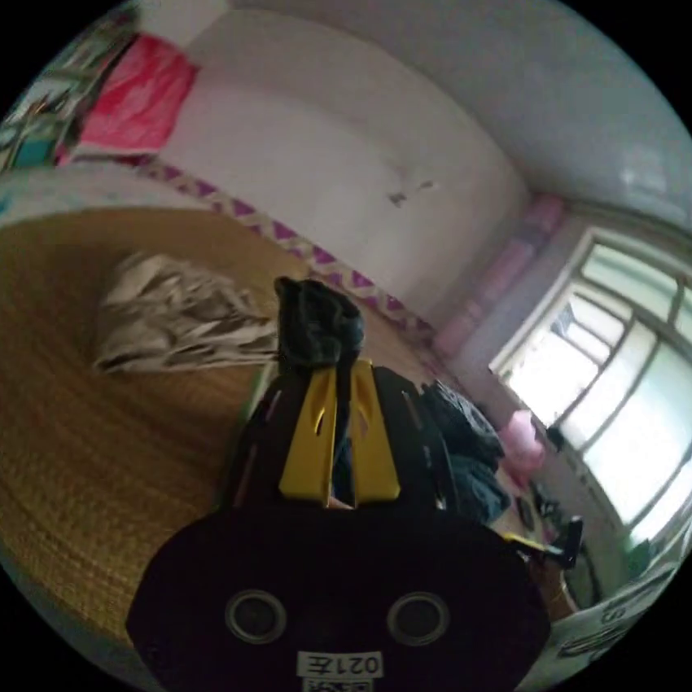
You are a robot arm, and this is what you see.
**Would you say the point at (x=233, y=235) lies more than 90 cm from where the camera is?**
Yep

**Who's closer to the camera, the point at (x=259, y=282) or the point at (x=347, y=277)? Reply in plain English.**
The point at (x=259, y=282), I think.

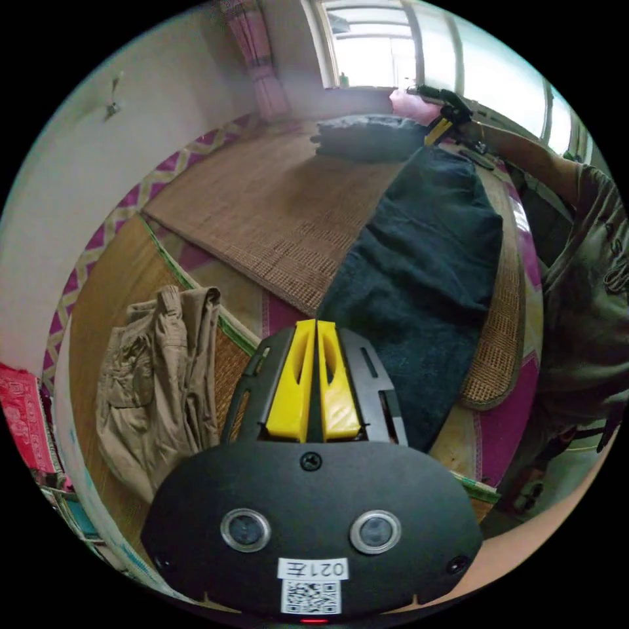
**Would you say the point at (x=243, y=249) lies more than 20 cm from where the camera is?**
Yep

**Who's closer to the camera, the point at (x=452, y=373) or the point at (x=424, y=281)? Reply in plain English.**
The point at (x=452, y=373), I think.

